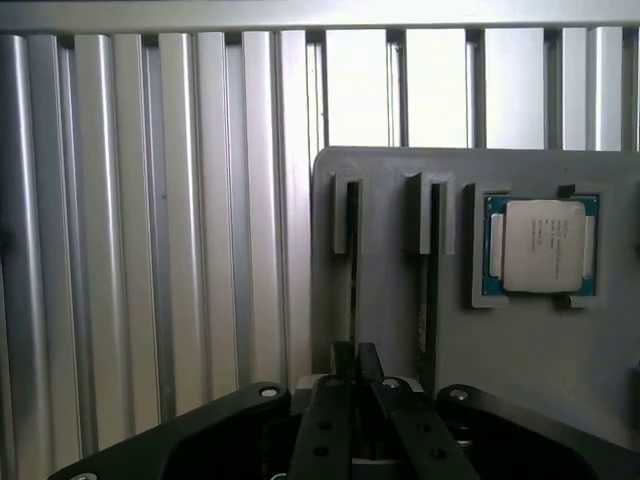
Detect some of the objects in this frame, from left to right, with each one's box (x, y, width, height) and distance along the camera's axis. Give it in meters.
gray plastic tray: [312, 147, 328, 302]; 0.179 m
silver cpu processor: [490, 200, 103, 93]; 0.175 m

